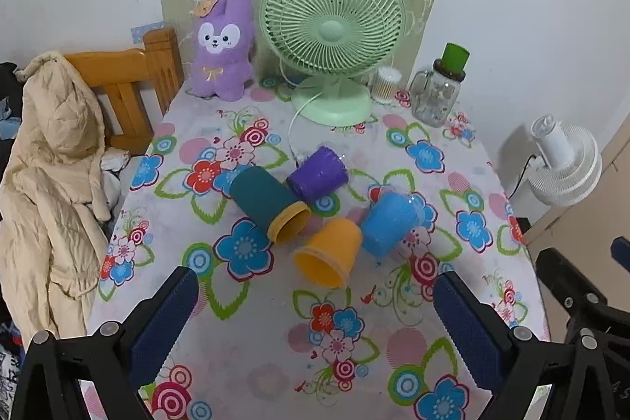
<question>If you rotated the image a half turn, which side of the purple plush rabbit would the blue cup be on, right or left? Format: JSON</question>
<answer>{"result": "left"}</answer>
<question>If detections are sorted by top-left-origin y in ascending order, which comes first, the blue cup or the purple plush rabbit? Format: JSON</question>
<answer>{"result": "the purple plush rabbit"}</answer>
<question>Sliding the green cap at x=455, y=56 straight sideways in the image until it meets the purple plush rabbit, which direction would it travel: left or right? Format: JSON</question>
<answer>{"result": "left"}</answer>
